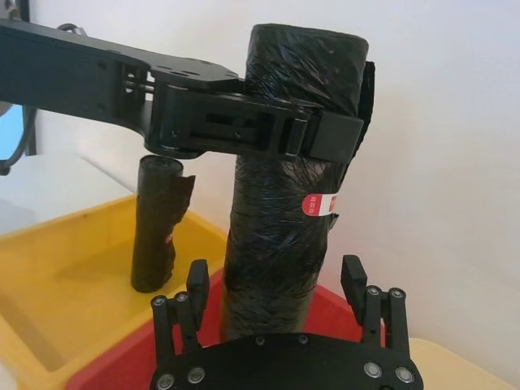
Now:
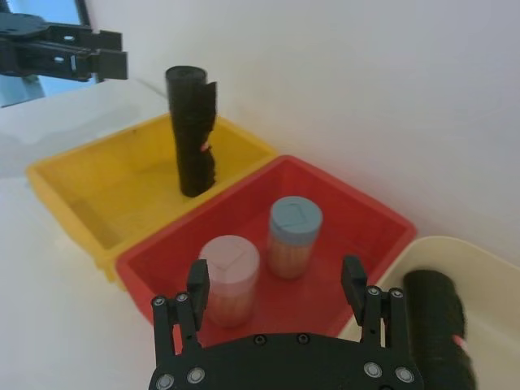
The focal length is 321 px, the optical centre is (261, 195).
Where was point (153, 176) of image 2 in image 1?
[99, 267]
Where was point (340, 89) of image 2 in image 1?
hidden
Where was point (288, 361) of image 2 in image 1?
on the gripper
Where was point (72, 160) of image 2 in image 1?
[2, 248]
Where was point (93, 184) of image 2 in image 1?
[21, 276]
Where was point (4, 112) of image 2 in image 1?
out of view
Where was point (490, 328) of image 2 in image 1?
out of view
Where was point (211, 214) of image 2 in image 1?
hidden
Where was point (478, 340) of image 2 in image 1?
out of view
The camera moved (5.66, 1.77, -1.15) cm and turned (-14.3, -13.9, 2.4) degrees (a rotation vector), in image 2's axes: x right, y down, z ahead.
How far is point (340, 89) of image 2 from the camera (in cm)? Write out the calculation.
In image 1: hidden, so can't triangulate
Depth ~ 38.3 cm
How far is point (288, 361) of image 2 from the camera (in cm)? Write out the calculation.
In image 1: it moves with the camera, so can't triangulate
Depth ~ 10.3 cm
